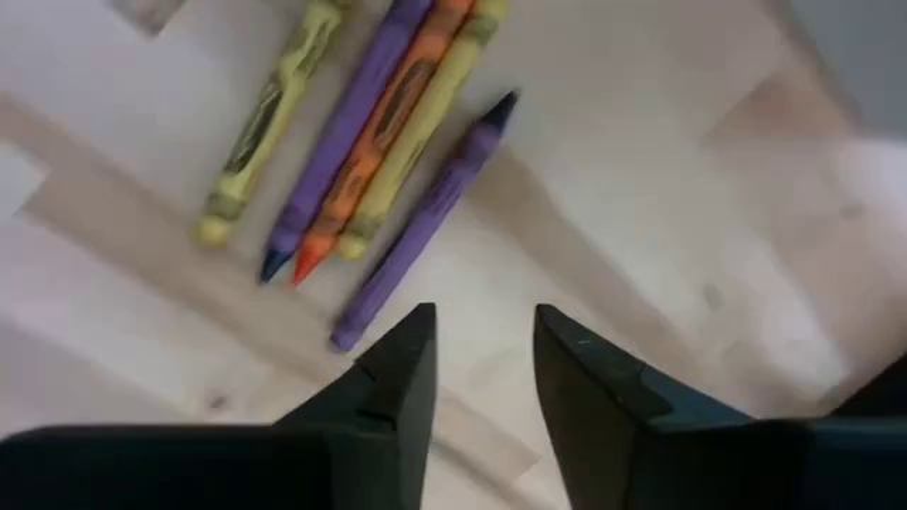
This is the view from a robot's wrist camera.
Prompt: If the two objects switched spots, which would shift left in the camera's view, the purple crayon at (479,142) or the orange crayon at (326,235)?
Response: the purple crayon

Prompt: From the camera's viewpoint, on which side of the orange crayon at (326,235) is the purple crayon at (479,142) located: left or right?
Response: right

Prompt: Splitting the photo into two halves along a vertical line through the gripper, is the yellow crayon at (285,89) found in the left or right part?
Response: left

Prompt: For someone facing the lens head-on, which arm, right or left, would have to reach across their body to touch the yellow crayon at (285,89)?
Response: left

